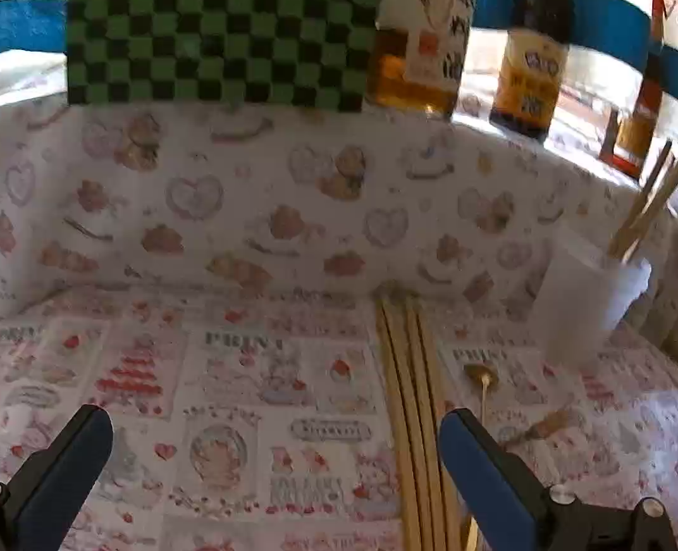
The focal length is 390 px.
I'm checking: the spot at pixel (111, 95) further than 7 cm from the camera? Return a boolean.
True
depth of the spot at pixel (352, 453)
Measure in centimeters.
18.7 cm
Between the spot at pixel (429, 310) and the spot at pixel (219, 312), which is further from where the shot was taken?
The spot at pixel (429, 310)
Roughly how far is the spot at pixel (318, 461) from the spot at pixel (352, 453) in the actual scene? Measure in centimeters.
1.9 cm
how far away is the spot at pixel (25, 362) from the camera in this shot
Measure in centimeters.
18.5 cm
What's the camera's distance to the spot at pixel (26, 83)? Measure in centimeters.
20.2 cm
Any idea how far the spot at pixel (25, 362) is from the spot at pixel (219, 312)? Measure in centimeters.
14.2 cm
